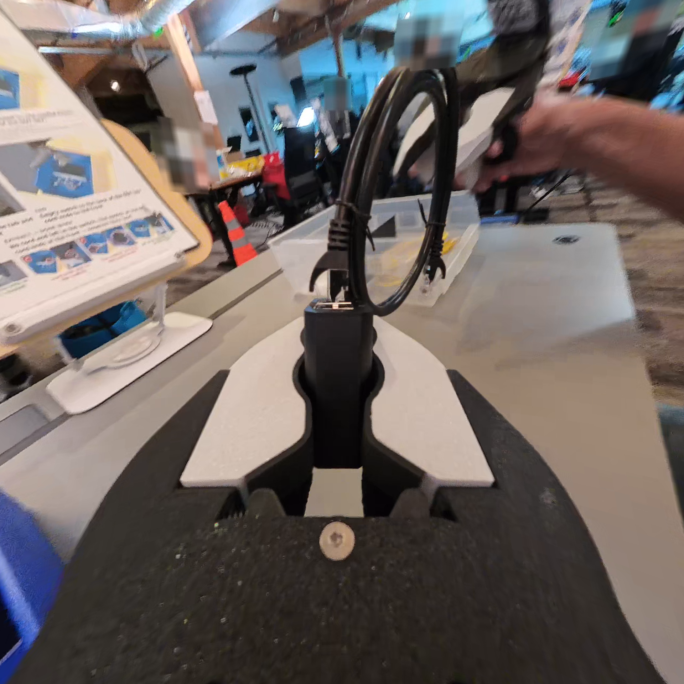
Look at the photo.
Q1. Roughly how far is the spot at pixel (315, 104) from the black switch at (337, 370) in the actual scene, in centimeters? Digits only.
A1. 280.4

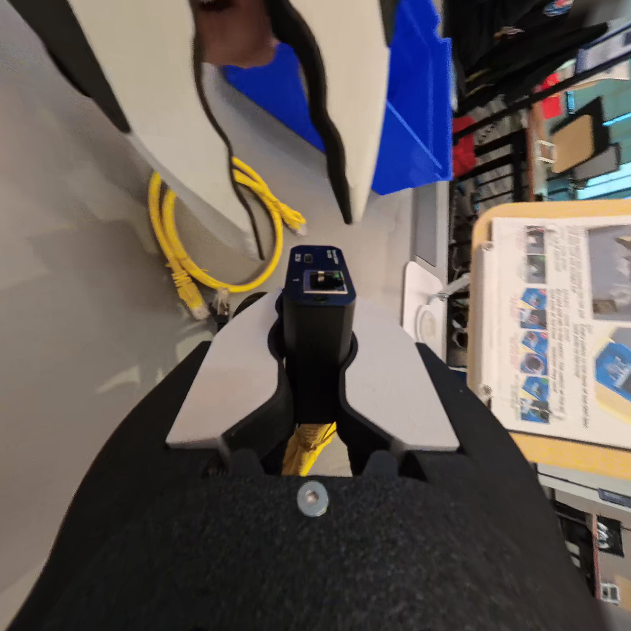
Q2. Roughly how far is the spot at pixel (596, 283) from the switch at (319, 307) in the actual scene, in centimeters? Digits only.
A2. 44.3

